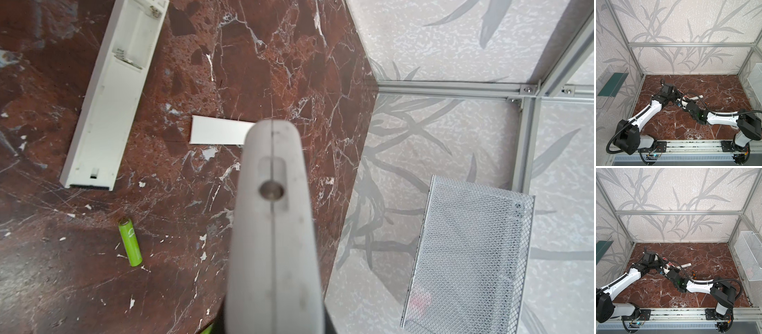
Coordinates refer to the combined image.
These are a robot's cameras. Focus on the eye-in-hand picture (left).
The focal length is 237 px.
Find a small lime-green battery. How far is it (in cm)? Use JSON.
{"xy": [129, 241], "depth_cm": 21.3}
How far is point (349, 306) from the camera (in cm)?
69.5
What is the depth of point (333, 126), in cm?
54.2
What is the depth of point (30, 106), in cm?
15.8
